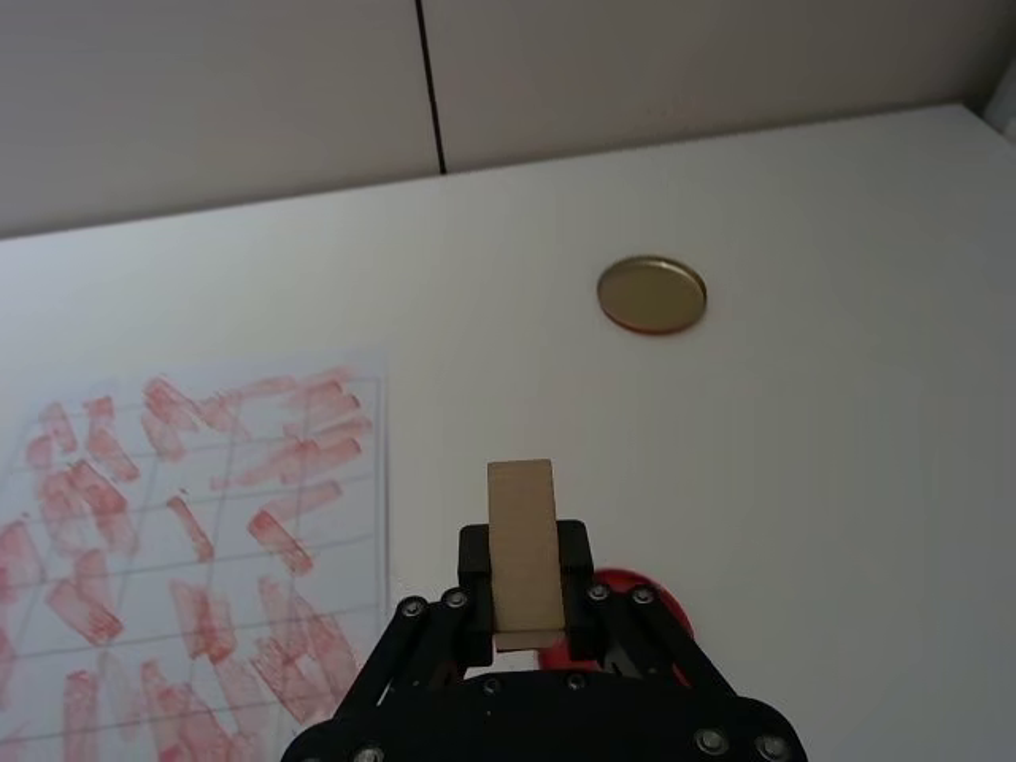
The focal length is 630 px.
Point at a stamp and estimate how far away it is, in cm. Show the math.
Position in the image: (523, 548)
Endpoints: (517, 460), (532, 648)
Apparent span = √((532 - 517)² + (648 - 460)²) = 189 px
Physical span ≈ 4.8 cm
Distance = focal length × physical span / apparent span = 630 × 4.8 / 189 = 16.0 cm
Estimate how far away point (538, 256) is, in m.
0.402
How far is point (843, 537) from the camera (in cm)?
28.0
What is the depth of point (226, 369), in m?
0.357
